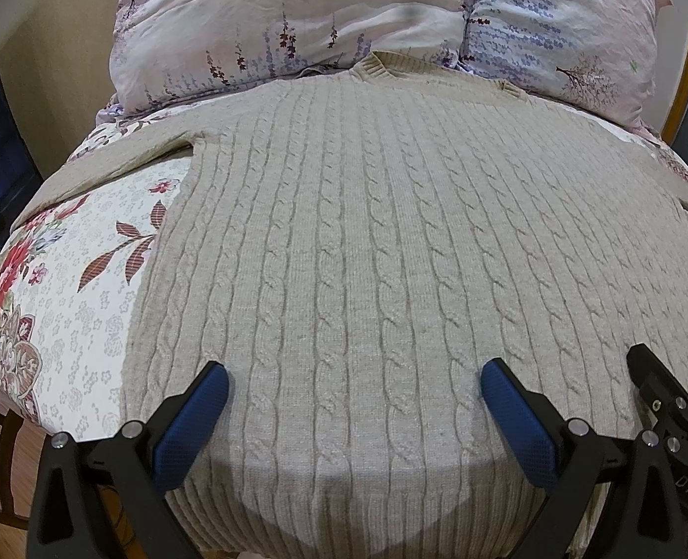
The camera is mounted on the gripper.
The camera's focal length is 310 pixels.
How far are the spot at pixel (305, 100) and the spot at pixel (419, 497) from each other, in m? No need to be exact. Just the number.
0.32
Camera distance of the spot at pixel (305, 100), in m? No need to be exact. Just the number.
0.27
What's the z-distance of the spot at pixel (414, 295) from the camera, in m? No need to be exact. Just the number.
0.13
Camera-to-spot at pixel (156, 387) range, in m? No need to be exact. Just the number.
0.11
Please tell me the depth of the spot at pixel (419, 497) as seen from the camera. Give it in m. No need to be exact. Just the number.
0.08
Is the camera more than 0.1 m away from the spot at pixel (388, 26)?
yes
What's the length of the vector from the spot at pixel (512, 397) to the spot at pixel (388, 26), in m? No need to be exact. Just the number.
0.40
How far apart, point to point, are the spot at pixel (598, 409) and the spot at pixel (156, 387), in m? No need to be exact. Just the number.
0.20
